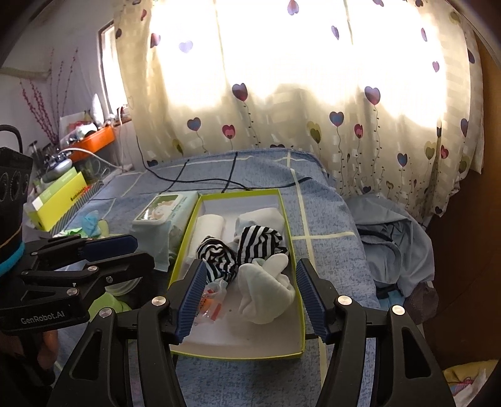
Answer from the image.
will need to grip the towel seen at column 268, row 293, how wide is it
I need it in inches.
~2.1 in
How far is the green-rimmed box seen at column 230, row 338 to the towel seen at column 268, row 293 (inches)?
~2.9 in
